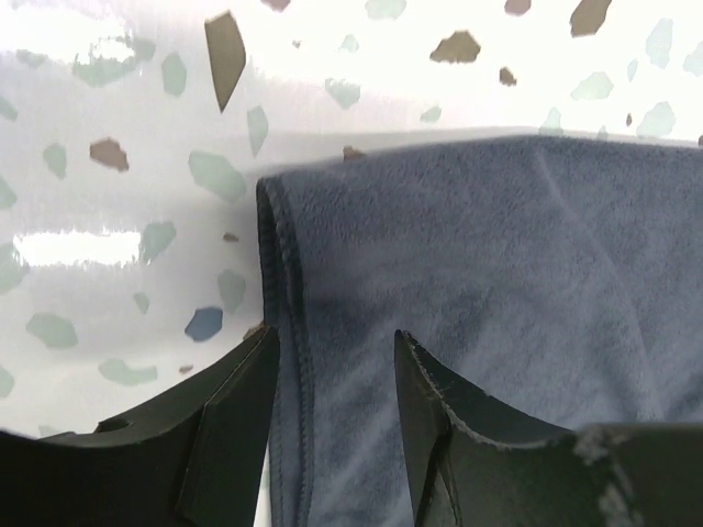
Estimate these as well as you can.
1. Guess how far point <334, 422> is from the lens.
0.194 meters
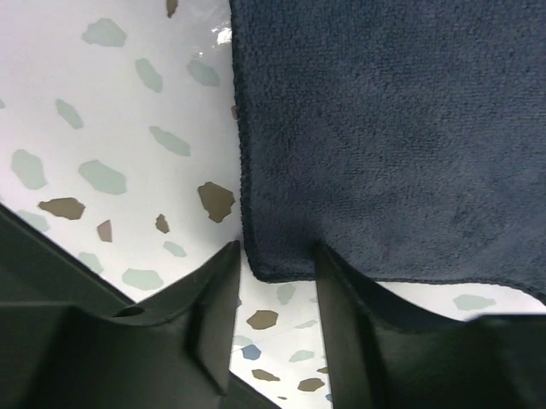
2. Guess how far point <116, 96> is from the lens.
0.117 meters
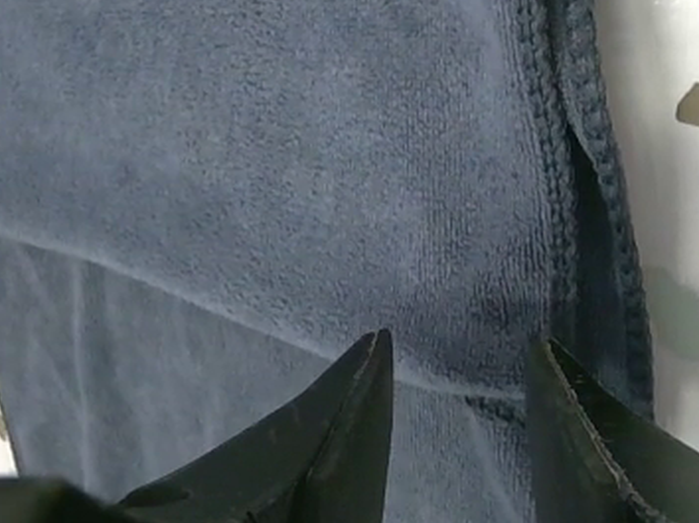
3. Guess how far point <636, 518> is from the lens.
0.059 meters
